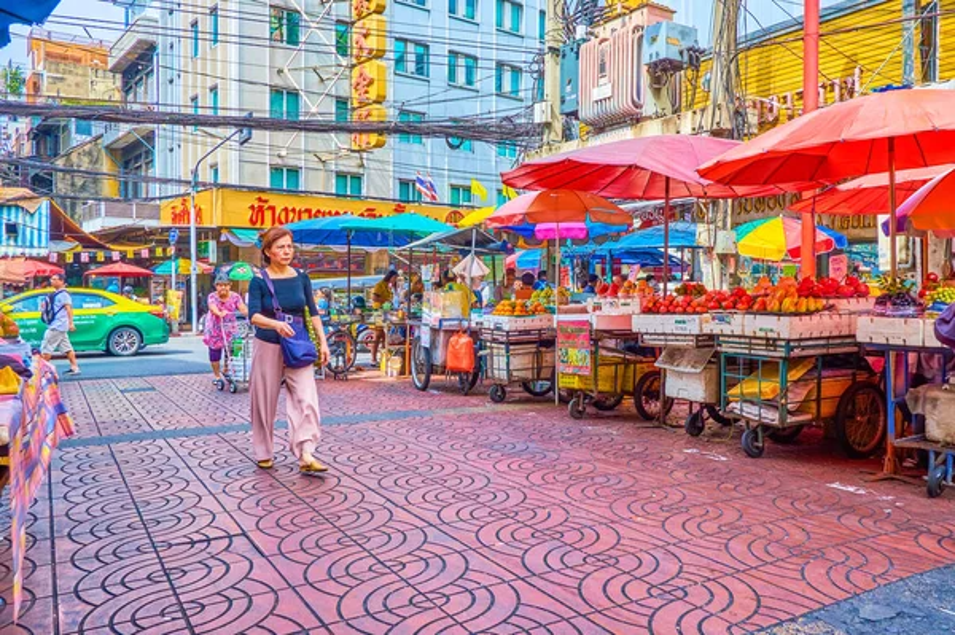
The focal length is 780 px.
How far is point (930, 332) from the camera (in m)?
5.398
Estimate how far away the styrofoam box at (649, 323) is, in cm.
772.7
